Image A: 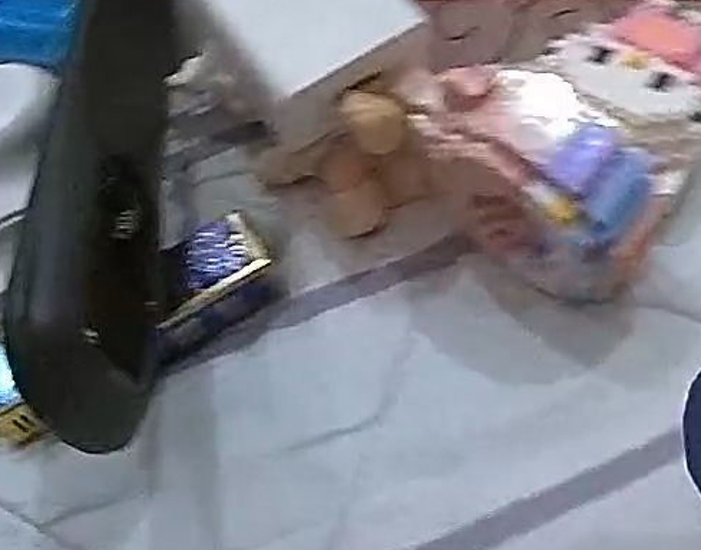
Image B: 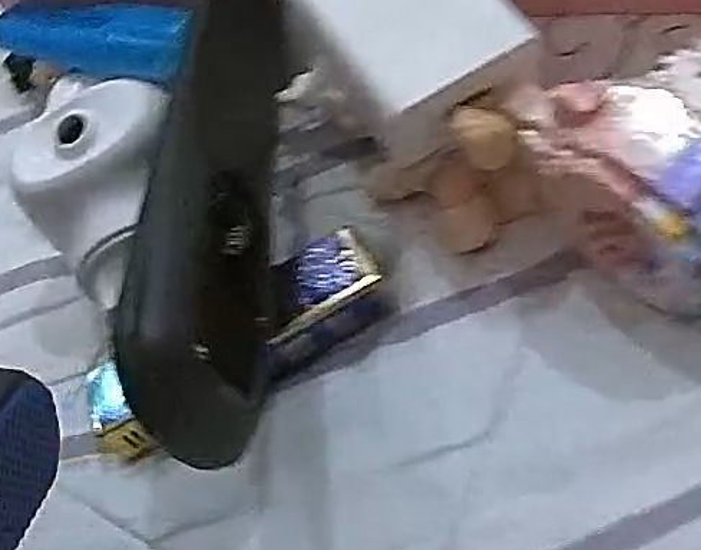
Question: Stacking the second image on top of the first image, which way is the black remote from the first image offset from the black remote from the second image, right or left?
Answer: Left

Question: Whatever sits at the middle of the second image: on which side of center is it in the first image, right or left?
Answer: Left

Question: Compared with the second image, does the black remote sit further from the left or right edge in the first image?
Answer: Right

